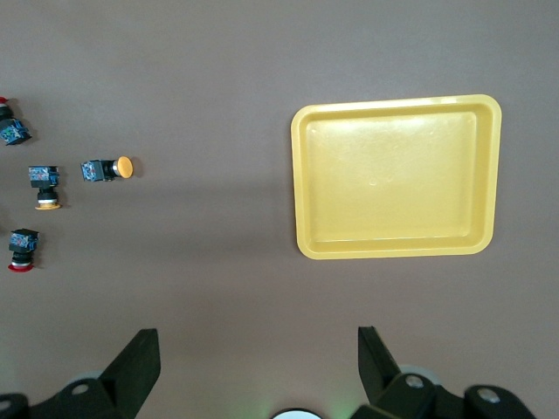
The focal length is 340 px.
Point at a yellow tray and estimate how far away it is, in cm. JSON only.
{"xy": [393, 175], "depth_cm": 58.6}
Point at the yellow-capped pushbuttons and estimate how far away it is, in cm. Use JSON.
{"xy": [44, 186], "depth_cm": 60.4}
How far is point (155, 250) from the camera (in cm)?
64.6
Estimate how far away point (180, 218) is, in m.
0.629
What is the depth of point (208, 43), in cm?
55.9
